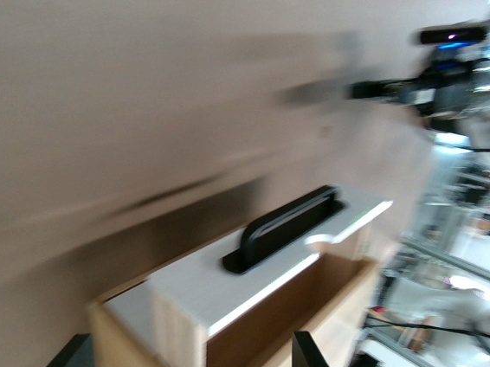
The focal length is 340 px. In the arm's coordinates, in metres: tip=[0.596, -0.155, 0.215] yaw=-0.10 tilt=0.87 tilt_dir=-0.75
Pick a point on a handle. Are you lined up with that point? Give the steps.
Handle: at (279, 227)
Spot straight below the gripper: (36, 188)
Error right in the picture ≈ 0.162 m
Error up in the picture ≈ -0.047 m
Picture right, in the arm's axes = (cos(yaw), sin(yaw)) = (cos(-0.10), sin(-0.10)) = (0.995, -0.100)
Picture up, in the arm's axes = (-sin(yaw), cos(yaw)) = (0.100, 0.995)
Move = error right * picture right + error up * picture up = 0.162 * (0.995, -0.100) + (-0.047) * (0.100, 0.995) = (0.156, -0.063) m
Target = tip + move = (0.596, -0.155) + (0.156, -0.063) = (0.752, -0.218) m
Distance to move = sqrt(0.156^2 + (-0.063)^2) = 0.168 m
Lined up (within 0.02 m)? 0.168 >= 0.02, so no
